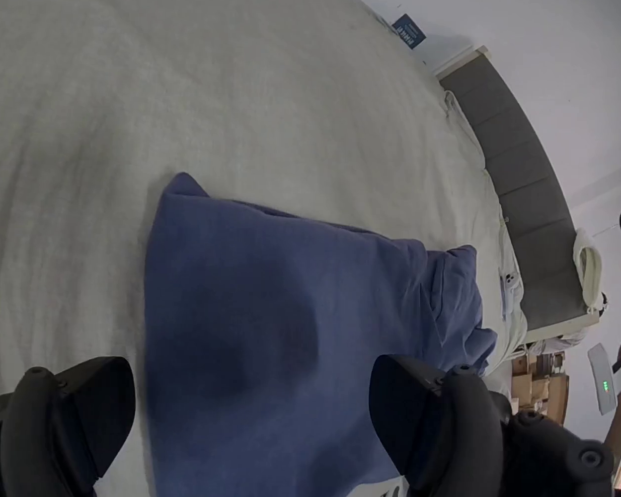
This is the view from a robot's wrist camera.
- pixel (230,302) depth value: 124mm.
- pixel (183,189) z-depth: 123mm.
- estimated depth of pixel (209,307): 118mm.
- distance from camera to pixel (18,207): 68mm.
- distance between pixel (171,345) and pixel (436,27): 1422mm.
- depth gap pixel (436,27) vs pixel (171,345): 801mm.
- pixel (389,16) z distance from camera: 856mm.
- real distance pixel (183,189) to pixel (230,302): 59mm.
